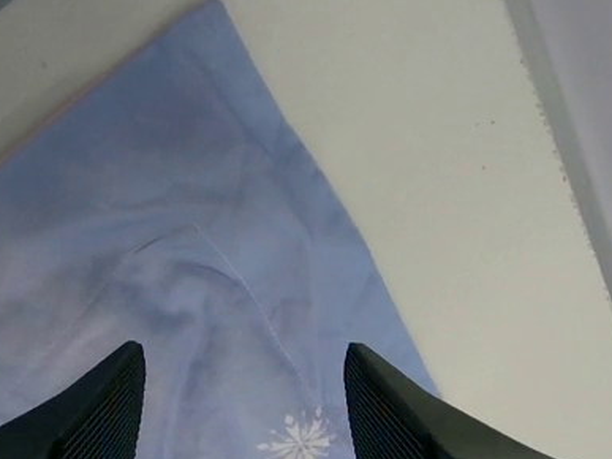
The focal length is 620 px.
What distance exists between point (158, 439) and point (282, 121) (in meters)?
0.122

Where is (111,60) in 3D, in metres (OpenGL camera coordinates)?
(-0.058, 0.050, -0.184)

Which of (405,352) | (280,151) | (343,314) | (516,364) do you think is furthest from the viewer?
(516,364)

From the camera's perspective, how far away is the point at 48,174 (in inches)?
7.10

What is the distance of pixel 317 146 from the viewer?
0.746ft

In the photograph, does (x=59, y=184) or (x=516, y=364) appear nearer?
(x=59, y=184)

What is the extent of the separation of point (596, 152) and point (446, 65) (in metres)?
0.096

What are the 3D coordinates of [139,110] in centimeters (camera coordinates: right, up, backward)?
(-5.1, 3.7, -19.1)

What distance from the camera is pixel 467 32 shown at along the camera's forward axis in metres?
0.253

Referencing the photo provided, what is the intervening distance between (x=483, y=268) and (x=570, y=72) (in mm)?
90

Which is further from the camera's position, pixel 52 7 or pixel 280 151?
pixel 280 151

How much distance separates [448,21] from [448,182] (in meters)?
0.062

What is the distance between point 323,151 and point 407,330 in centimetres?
9.1

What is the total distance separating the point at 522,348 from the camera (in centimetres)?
31.8

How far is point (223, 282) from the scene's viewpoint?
0.218 metres

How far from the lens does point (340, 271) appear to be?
24.5 cm

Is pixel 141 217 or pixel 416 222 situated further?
pixel 416 222

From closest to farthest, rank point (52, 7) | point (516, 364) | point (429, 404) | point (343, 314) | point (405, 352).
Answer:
point (429, 404)
point (52, 7)
point (343, 314)
point (405, 352)
point (516, 364)

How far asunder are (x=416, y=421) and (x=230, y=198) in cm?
13.1

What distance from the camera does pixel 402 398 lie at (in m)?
0.106

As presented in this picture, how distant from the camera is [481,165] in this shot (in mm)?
273

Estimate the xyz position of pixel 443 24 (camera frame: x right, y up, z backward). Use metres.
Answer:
(0.051, 0.077, -0.246)

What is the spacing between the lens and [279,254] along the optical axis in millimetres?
228
